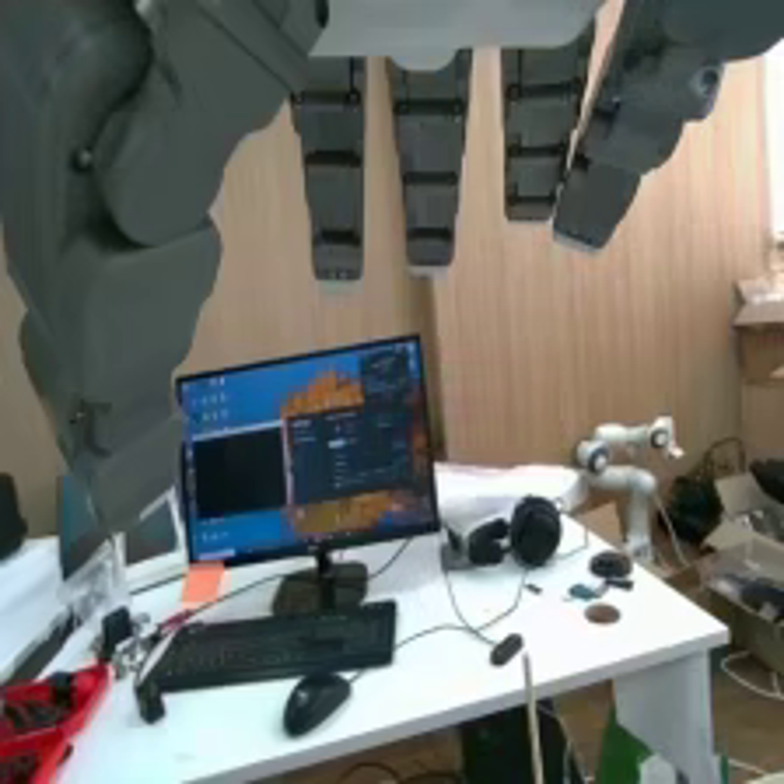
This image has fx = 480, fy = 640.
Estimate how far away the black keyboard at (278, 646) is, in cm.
89.4
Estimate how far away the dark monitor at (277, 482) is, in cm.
104.2
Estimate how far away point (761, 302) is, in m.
2.844
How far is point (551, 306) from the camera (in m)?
2.682
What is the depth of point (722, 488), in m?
2.378
